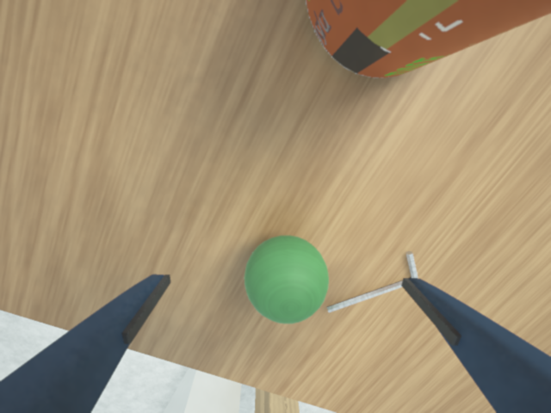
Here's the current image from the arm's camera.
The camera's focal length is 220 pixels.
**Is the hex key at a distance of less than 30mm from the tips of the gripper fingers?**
no

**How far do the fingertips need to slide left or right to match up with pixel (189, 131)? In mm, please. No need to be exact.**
48mm left

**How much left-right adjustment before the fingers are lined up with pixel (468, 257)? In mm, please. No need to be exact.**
121mm right

